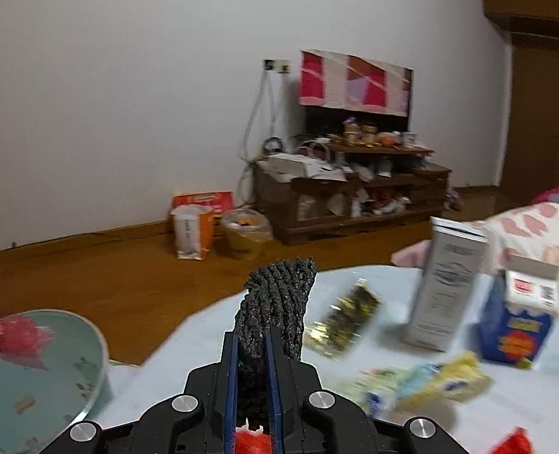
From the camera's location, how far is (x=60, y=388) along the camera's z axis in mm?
356

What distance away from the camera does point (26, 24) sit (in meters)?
1.162

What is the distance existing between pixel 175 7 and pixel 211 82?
0.534 meters

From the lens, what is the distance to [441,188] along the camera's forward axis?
2361mm

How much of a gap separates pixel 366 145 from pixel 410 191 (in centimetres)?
55.8

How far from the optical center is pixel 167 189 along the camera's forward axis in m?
1.936

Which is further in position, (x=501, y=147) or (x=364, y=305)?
(x=501, y=147)

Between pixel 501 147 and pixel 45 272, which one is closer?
pixel 45 272

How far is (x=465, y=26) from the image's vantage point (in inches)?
99.00

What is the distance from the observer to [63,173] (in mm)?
1601

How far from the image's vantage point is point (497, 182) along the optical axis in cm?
360.1

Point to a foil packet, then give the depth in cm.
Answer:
(344, 326), 31.6 cm

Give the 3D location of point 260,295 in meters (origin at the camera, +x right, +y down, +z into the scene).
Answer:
(-0.008, 0.029, 0.138)

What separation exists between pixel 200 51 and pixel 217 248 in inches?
46.33

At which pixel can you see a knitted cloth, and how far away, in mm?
(278, 296), 139 mm

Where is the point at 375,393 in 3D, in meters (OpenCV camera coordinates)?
(0.071, 0.116, 0.206)

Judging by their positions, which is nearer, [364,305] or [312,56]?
[364,305]

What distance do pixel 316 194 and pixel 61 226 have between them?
1549 mm

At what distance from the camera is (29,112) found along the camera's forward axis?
54.07 inches
